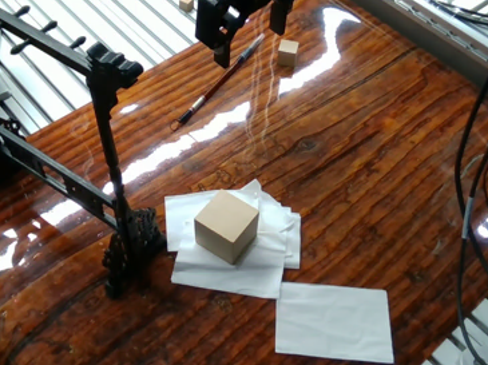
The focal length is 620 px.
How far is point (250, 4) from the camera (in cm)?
66.3
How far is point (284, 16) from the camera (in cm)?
73.4
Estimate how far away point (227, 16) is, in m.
0.67
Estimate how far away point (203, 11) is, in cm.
65.3
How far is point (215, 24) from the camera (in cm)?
65.3
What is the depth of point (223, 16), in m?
0.68
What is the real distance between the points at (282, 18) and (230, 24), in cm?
9.3
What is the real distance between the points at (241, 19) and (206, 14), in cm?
4.1
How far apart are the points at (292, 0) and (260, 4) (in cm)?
5.5
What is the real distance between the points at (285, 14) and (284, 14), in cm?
0.2
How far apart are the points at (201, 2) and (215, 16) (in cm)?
2.2
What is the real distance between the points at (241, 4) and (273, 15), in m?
0.09
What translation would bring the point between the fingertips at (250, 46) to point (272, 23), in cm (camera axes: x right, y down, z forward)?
2.7, -3.1, 1.6
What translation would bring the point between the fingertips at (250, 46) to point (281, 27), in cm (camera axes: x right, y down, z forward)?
3.7, -2.4, 0.5
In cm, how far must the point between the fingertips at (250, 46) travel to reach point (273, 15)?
4.8
